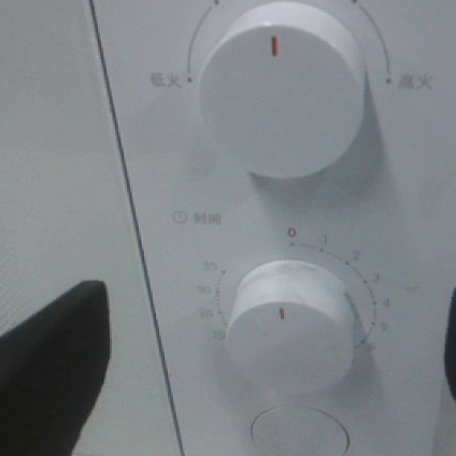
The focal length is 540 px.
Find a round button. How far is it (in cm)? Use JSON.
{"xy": [299, 432], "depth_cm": 19.2}
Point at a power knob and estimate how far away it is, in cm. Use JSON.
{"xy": [279, 87], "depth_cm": 11.3}
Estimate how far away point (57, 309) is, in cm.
9.7
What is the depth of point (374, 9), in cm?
11.7
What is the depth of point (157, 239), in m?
0.15
